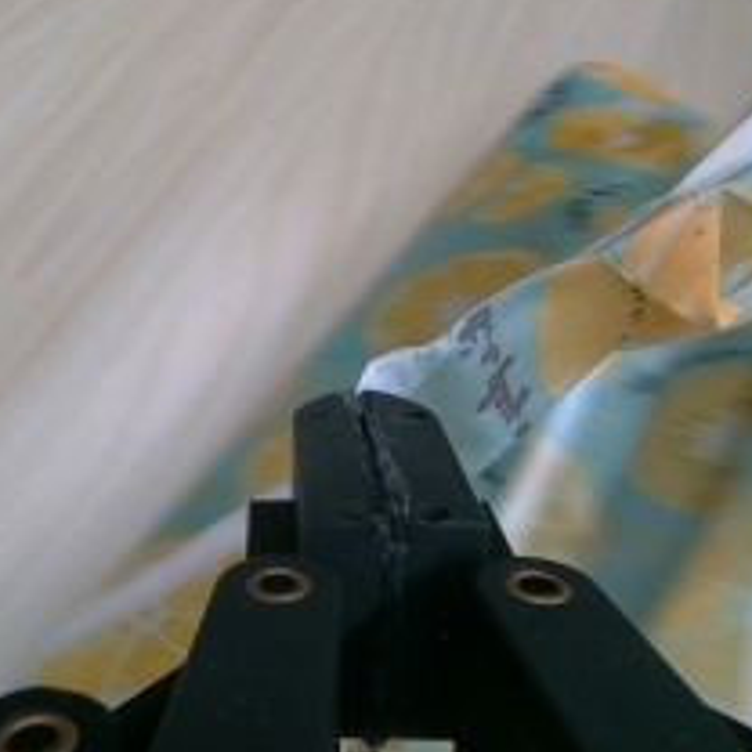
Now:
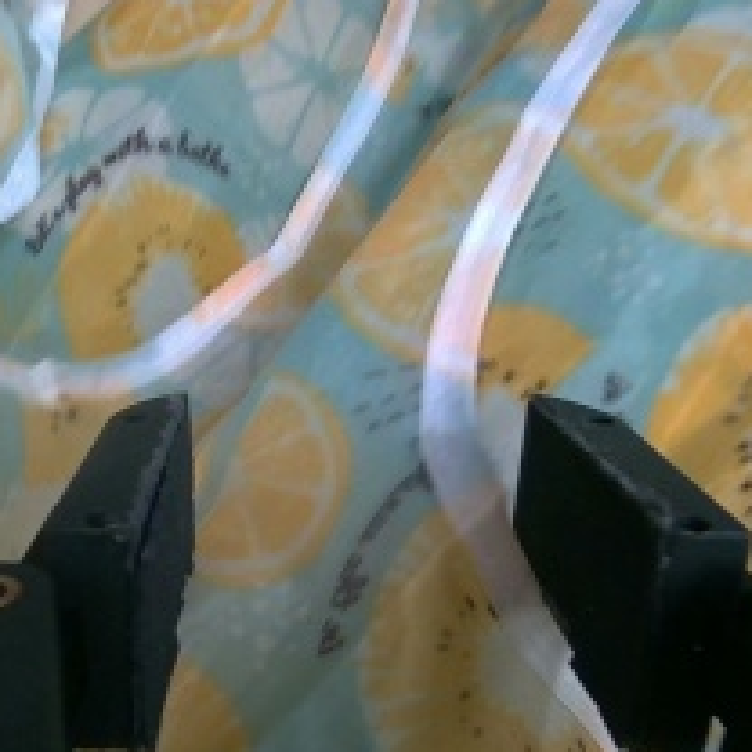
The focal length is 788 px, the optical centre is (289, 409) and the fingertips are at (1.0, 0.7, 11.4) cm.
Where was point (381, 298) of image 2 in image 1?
[694, 670]
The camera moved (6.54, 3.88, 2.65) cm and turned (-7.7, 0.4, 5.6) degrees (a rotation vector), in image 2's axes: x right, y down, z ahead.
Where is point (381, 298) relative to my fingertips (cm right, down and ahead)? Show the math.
In image 1: (694, 670)
Lens distortion: small
Corrected for the turn = (694, 670) rotated by (7.7, -0.4, -5.6) degrees = (692, 518)
Shift in x = 692 - 381 = 311 px
Pixels from centre = 692 - 289 = 403 px
Depth = (focal length · move right - pixels from centre · move ahead) / shift = (788 · 6.54 - 403 · 2.65) / 311 = (5153.52 - 1067.95) / 311 = 4085.57 / 311 = 13.1 cm
Right of the camera = (x - centre x) · depth / focal length = (381 - 289) · 13.1 / 788 = 1.5 cm
Down from the camera = (y - centre y) · depth / focal length = (298 - 409) · 13.1 / 788 = -1.8 cm
From the fingertips = (right, down, depth) - fingertips = (1.5, -1.8, 13.1) - (1.0, 0.7, 11.4) = (0.5, -2.5, 1.7) cm
Would closing now pinch that exact spot? no
